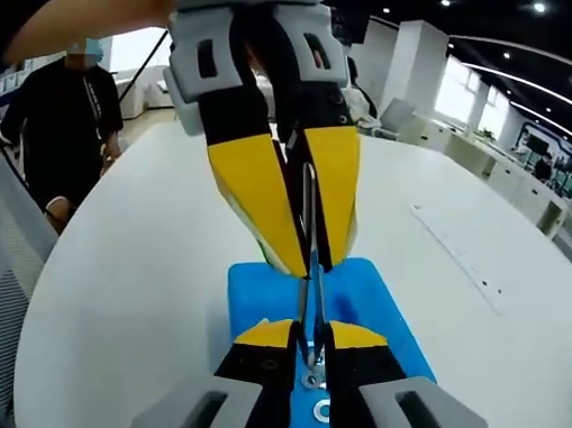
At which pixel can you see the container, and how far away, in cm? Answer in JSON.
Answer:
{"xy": [362, 298], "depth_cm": 19.6}

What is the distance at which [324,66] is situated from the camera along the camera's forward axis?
0.086 meters

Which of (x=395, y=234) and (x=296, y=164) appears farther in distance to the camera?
(x=395, y=234)

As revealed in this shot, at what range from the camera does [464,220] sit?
0.401 m

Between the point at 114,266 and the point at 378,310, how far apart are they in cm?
26.9

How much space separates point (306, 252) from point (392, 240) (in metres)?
0.281

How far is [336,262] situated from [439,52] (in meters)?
4.809

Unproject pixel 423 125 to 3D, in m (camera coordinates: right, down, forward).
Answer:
(2.135, -1.431, 3.128)

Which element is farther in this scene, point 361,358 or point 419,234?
point 419,234

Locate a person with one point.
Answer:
(62, 109)

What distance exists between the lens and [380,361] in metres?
0.066

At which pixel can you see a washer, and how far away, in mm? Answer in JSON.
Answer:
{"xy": [319, 408], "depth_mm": 129}

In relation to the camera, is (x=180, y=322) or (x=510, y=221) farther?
(x=510, y=221)

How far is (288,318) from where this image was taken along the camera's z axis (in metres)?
0.198

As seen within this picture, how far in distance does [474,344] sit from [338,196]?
0.848 feet

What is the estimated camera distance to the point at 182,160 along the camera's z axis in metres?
0.439

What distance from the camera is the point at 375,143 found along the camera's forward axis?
76.9cm

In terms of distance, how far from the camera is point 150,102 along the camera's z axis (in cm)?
360.4

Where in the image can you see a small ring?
(309,376)

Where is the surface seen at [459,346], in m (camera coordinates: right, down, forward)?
(0.177, 0.142, 0.171)

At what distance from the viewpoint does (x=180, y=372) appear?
14.0cm
